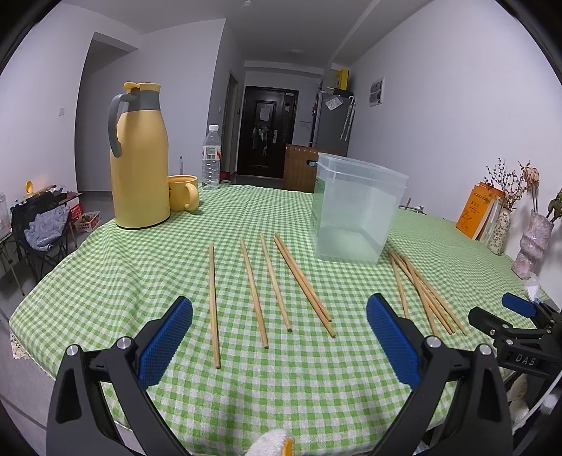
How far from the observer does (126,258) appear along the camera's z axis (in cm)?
29.0

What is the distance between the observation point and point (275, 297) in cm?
27.8

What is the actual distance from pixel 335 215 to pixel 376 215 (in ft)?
0.240

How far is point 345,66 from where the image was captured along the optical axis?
279.4 cm

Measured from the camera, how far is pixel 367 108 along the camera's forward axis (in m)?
2.220

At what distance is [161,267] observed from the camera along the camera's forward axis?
0.956ft

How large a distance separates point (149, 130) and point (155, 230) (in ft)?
0.683

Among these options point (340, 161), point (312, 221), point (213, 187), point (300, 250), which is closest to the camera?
point (340, 161)

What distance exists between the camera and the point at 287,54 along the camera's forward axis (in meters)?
2.972

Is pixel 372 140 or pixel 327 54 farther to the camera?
pixel 327 54

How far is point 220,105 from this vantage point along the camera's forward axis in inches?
106.36

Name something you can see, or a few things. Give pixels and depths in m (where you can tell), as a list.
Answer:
- water bottle [211,158]
- yellow thermos jug [138,158]: 0.335 m
- yellow mug [182,192]: 0.488 m

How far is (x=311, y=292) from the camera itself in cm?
29.1

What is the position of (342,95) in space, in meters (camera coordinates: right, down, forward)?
(0.965, -2.136, 2.644)

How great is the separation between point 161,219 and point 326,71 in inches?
174.83

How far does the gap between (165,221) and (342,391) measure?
465 mm

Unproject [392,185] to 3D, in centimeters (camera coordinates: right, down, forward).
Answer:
(18.7, -8.4, 31.5)

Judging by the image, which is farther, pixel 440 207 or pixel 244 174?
pixel 244 174
